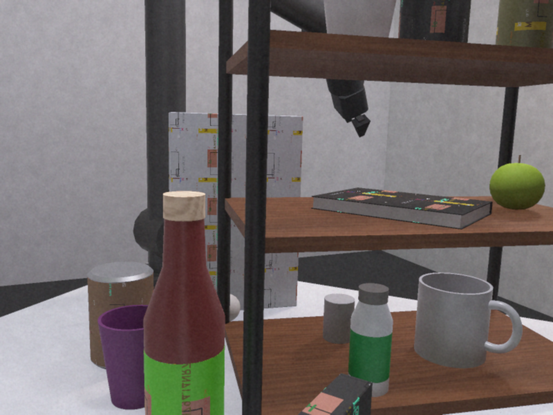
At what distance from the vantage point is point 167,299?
1.154ft

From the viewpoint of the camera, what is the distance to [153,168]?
802mm

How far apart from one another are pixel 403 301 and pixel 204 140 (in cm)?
41.4

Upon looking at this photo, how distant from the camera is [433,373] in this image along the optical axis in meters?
0.557

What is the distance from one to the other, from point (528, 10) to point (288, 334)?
477 mm

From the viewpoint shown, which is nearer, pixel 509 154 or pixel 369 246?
pixel 369 246

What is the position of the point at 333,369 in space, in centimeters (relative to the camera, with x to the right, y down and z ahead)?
(6.4, 18.1, 55.9)

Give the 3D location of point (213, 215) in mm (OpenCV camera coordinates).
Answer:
(-92, 12, 731)

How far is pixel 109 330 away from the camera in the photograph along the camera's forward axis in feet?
1.556

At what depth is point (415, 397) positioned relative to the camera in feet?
1.660

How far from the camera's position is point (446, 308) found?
1.852 feet

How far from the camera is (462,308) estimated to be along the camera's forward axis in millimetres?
559

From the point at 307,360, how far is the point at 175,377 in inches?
10.16

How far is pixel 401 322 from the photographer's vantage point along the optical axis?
69.9 cm

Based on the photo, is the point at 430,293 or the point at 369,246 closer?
the point at 369,246

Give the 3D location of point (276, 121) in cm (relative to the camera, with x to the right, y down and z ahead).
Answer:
(-0.1, -12.6, 73.3)

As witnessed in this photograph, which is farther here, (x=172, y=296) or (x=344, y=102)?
(x=344, y=102)

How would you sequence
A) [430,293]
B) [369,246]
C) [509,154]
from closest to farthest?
[369,246]
[430,293]
[509,154]

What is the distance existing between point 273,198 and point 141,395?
291 mm

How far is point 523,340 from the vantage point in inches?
25.58

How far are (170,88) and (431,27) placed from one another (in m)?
0.420

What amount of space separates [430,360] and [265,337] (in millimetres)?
202

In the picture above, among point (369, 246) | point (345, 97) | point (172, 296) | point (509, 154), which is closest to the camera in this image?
point (172, 296)
